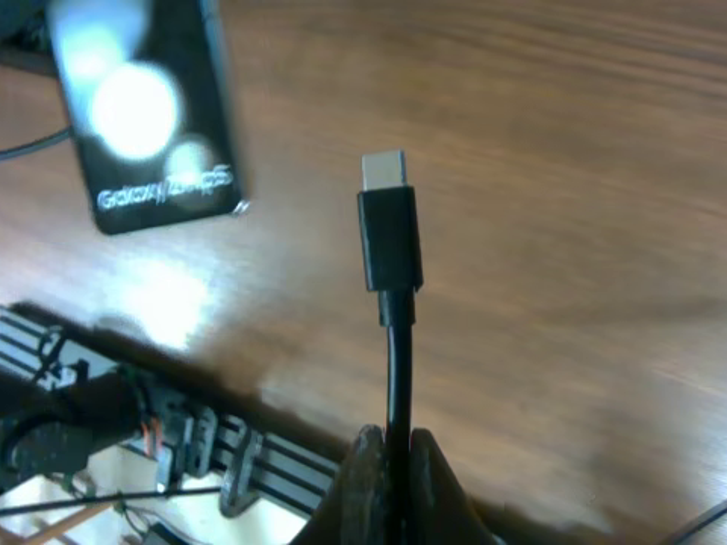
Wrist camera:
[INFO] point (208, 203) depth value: 7.3 inches
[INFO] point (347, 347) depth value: 15.7 inches
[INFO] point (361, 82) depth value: 14.8 inches
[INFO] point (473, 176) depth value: 13.6 inches
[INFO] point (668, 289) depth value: 11.8 inches
